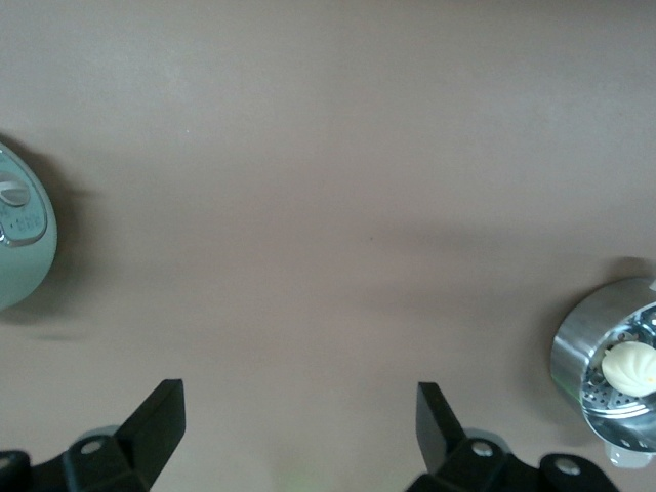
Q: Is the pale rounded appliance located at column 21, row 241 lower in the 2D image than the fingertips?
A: no
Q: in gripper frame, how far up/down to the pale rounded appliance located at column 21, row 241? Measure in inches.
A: up 1.3 inches
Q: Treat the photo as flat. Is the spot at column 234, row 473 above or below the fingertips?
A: below
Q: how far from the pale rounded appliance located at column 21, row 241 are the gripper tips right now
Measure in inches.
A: 17.5 inches
